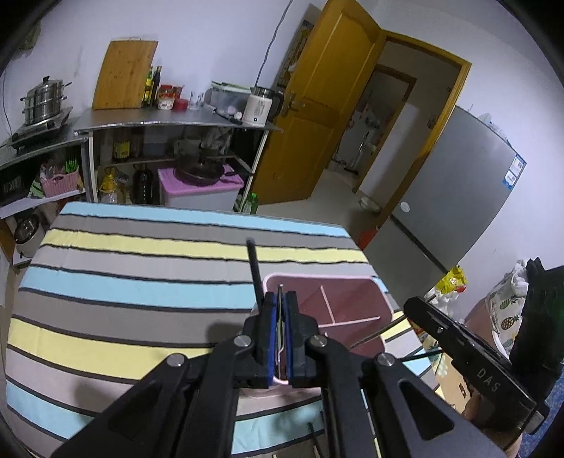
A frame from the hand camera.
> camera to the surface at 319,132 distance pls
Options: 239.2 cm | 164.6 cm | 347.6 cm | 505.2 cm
164.6 cm
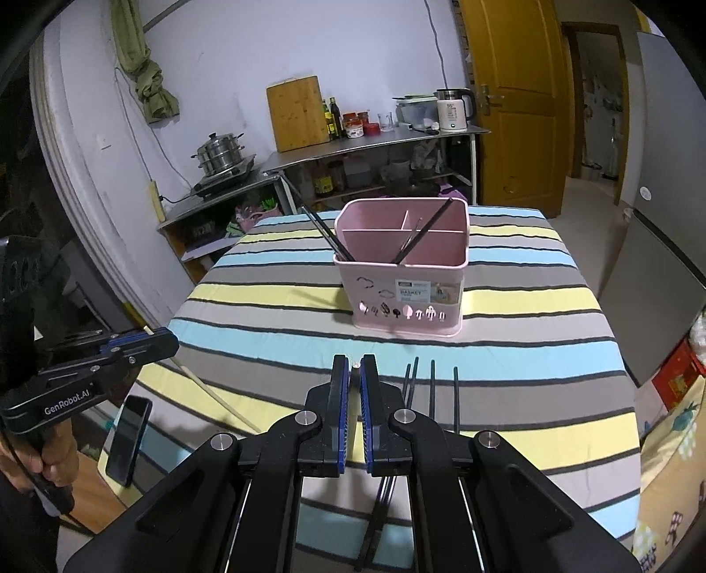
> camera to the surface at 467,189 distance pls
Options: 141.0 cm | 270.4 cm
141.0 cm
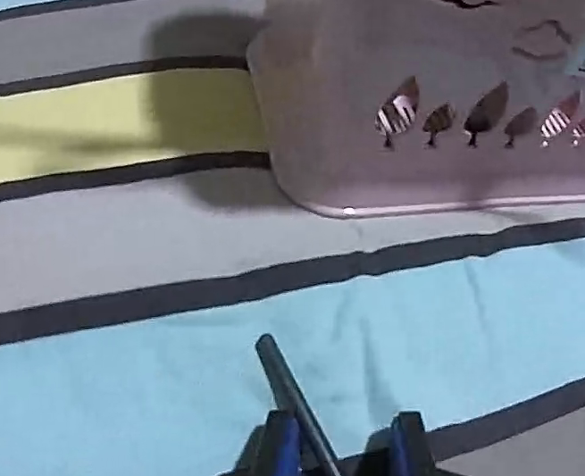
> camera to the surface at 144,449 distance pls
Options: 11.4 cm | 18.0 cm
11.4 cm
